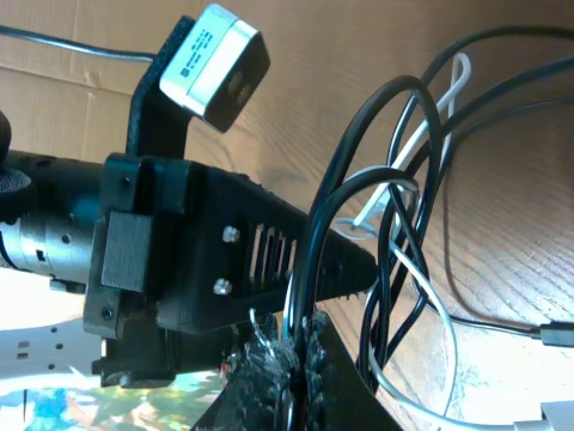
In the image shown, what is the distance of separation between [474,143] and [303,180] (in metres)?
0.190

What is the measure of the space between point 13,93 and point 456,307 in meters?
0.855

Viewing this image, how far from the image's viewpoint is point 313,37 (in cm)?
40.7

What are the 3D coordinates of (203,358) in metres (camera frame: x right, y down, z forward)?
(-0.096, 0.165, 0.448)

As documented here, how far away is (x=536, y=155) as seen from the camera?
208mm

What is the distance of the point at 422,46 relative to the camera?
28.2 cm

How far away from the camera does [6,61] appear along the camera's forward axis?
2.327 feet

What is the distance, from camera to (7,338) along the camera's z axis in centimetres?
36.6

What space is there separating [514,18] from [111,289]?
0.255 meters

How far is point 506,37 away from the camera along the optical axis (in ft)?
0.746

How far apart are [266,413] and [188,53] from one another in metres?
0.133

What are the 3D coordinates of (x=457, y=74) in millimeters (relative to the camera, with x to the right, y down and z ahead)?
(112, -92, 254)

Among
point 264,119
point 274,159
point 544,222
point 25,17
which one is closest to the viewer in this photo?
point 544,222

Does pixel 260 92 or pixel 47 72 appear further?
pixel 47 72

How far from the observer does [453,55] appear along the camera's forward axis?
25.6 cm

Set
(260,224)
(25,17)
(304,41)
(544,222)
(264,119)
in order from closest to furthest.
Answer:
(260,224), (544,222), (304,41), (264,119), (25,17)

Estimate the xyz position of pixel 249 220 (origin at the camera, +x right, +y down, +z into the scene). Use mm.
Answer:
(-14, 2, 149)

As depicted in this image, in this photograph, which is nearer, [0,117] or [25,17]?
[0,117]

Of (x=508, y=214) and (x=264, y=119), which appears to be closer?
(x=508, y=214)

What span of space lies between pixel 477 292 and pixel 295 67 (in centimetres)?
31.1

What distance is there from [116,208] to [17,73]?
79.7 cm

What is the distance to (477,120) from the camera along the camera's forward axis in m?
0.240

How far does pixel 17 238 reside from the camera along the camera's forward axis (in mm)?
152
